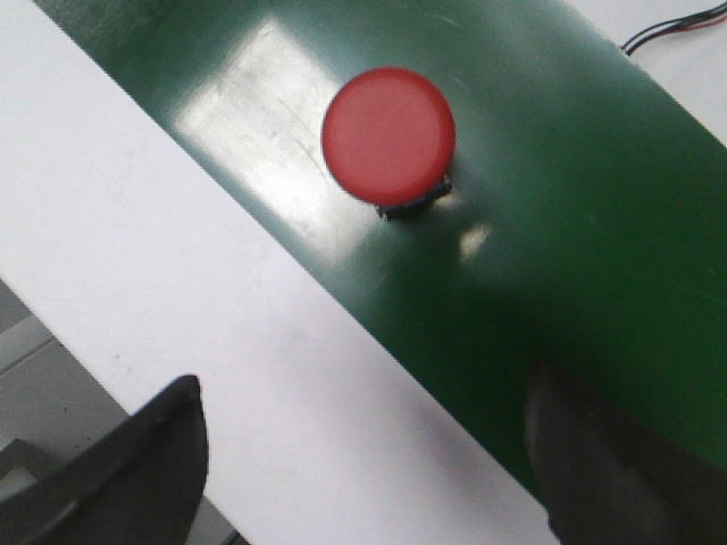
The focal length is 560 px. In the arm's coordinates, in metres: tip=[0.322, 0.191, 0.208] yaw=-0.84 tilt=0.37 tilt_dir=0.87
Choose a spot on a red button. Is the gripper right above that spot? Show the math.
Red button: at (387, 139)
Going straight down, the gripper lands at: (387, 337)
Offset right in the picture: about 0.004 m
Offset up in the picture: about 0.061 m
Picture right, in the arm's axes = (cos(yaw), sin(yaw)) = (cos(-0.84), sin(-0.84)) = (0.667, -0.745)
Picture up, in the arm's axes = (-sin(yaw), cos(yaw)) = (0.745, 0.667)
Move = offset right * picture right + offset up * picture up = 0.004 * (0.667, -0.745) + 0.061 * (0.745, 0.667) = (0.048, 0.038) m
New position = tip + move = (0.322, 0.191) + (0.048, 0.038) = (0.370, 0.229) m
Length of the move = sqrt(0.048^2 + 0.038^2) = 0.061 m
Lined up (within 0.02 m)? 0.061 >= 0.02, so no
